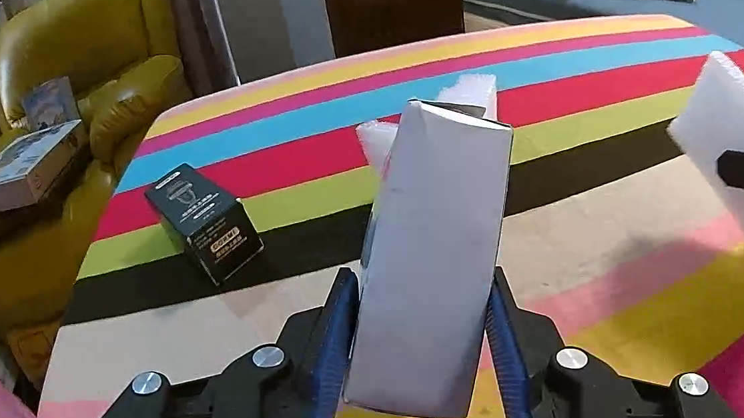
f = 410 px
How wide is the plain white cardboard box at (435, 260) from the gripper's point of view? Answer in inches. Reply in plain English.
The estimated width of the plain white cardboard box at (435, 260) is 1.4 inches.
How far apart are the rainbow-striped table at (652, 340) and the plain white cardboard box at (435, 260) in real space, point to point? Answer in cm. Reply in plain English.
A string stretched from the rainbow-striped table at (652, 340) to the plain white cardboard box at (435, 260) would measure 12.1 centimeters.
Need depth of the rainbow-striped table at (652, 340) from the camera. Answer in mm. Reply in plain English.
The rainbow-striped table at (652, 340) lies at roughly 153 millimeters from the camera.
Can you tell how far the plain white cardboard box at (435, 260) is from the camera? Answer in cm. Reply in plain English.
From the viewpoint of this photo, the plain white cardboard box at (435, 260) is 10.7 centimeters away.
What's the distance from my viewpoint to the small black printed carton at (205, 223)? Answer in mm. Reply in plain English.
The depth of the small black printed carton at (205, 223) is 194 millimeters.
